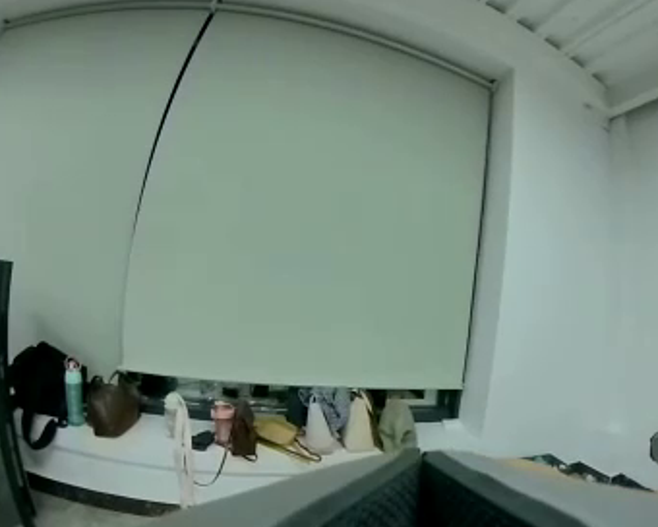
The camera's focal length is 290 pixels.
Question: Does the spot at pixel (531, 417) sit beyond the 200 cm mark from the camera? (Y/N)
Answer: N.

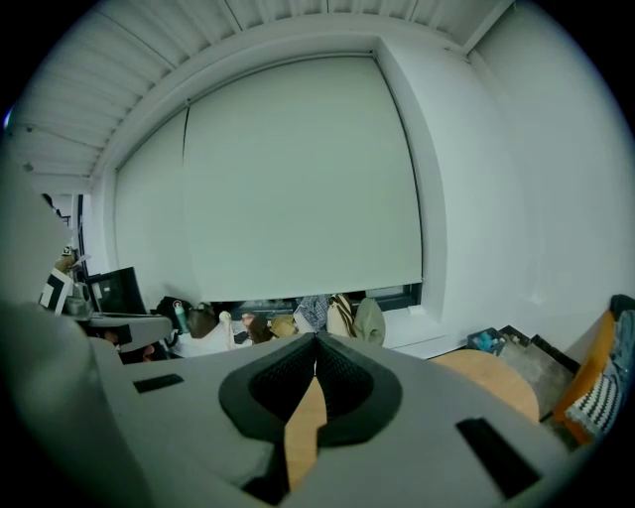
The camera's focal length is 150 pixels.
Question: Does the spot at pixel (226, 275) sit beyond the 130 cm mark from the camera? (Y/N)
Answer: N.

